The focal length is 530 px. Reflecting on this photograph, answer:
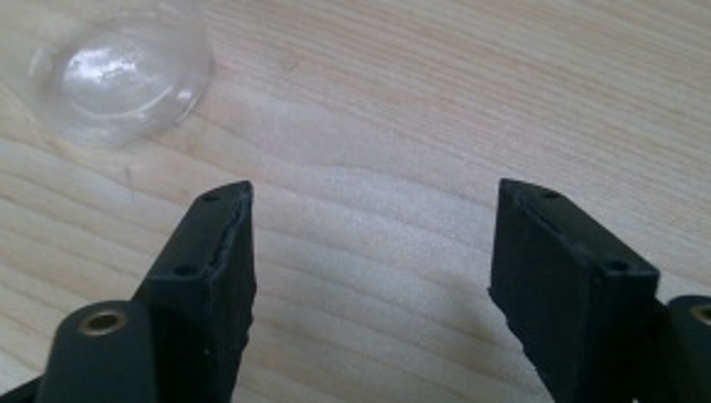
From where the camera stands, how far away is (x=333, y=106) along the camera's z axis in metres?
0.141

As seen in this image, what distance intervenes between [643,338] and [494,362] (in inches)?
1.81

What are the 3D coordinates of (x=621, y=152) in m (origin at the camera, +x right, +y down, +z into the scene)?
(0.068, -0.013, 0.139)

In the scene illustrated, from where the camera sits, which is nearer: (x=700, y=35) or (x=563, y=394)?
(x=563, y=394)

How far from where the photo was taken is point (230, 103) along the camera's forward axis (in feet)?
0.460

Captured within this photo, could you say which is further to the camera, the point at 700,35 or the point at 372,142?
the point at 700,35

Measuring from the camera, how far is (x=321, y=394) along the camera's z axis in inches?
4.33

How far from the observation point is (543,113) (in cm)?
14.3

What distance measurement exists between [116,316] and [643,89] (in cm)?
14.4

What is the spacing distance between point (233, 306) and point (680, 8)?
160 millimetres

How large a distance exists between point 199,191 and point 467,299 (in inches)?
2.68

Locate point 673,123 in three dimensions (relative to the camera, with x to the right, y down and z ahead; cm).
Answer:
(8.4, -2.1, 14.3)

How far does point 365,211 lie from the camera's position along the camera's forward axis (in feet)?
0.420

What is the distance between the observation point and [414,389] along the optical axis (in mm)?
111

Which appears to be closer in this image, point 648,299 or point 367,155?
point 648,299

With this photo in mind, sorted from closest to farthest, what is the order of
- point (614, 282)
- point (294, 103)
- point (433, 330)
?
point (614, 282) → point (433, 330) → point (294, 103)

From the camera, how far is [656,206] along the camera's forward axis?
13.2 cm

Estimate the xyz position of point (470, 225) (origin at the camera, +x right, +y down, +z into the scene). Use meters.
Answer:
(0.027, 0.006, 0.128)

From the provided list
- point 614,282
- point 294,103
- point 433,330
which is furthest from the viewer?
point 294,103

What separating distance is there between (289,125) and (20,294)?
7.4 centimetres

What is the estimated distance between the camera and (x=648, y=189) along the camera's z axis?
0.441 feet

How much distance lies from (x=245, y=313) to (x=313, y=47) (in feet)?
0.292

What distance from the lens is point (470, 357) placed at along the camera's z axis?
0.376 ft
